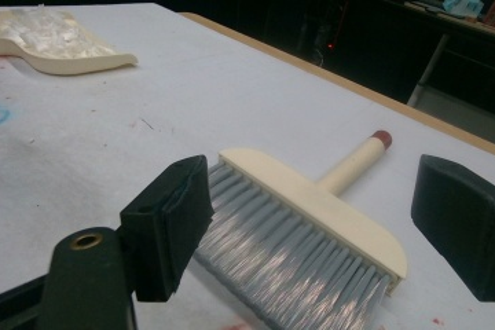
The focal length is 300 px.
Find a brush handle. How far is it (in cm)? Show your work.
Location: (356, 162)
Edges: (349, 155), (363, 172)
Size in pixels = √((363 − 349)² + (172 − 155)²) = 22 px
True size ≈ 2.0 cm
Distance = focal length × true size ÷ size in pixels = 300 × 2.0 ÷ 22 = 27.3 cm
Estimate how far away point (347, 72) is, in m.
2.01
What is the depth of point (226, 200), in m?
0.22
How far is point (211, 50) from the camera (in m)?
0.48
